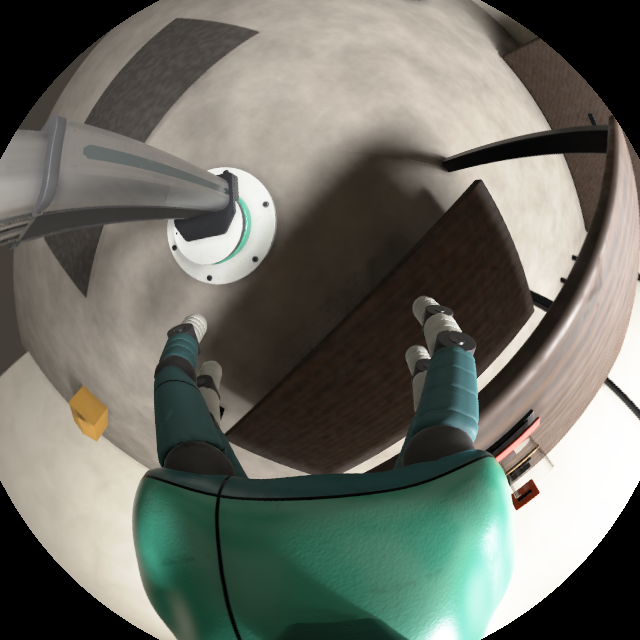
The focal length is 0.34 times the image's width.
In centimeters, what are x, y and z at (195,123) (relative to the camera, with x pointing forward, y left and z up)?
(53.7, 53.6, 84.6)

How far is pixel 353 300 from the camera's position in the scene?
0.929m

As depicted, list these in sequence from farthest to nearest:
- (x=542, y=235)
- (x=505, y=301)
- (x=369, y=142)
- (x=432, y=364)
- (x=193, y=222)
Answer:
1. (x=542, y=235)
2. (x=505, y=301)
3. (x=369, y=142)
4. (x=193, y=222)
5. (x=432, y=364)

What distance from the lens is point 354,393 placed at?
814 millimetres

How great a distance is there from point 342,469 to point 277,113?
1848 millimetres

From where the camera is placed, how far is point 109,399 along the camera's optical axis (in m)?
1.152

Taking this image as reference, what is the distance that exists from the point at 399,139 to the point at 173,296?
123.6cm

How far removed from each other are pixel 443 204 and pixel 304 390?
3.270 feet

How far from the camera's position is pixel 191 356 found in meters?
0.084

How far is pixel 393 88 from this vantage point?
51.3 centimetres

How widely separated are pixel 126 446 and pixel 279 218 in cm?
292.5

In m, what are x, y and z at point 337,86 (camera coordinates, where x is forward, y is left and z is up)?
(0.518, -0.073, 0.979)

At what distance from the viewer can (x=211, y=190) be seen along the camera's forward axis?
451 mm

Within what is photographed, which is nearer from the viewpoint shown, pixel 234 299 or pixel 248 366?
pixel 234 299

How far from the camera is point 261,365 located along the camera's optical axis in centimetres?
104.3

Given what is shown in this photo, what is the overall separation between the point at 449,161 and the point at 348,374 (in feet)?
3.232

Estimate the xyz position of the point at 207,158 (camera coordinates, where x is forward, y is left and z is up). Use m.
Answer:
(0.626, 0.462, 0.664)

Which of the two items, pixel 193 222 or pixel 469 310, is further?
pixel 469 310

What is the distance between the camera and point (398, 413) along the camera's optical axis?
0.894 meters

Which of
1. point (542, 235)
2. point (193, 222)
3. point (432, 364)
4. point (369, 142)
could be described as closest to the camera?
point (432, 364)

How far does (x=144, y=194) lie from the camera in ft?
0.736

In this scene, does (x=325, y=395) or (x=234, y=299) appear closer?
(x=325, y=395)

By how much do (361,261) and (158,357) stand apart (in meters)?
1.208
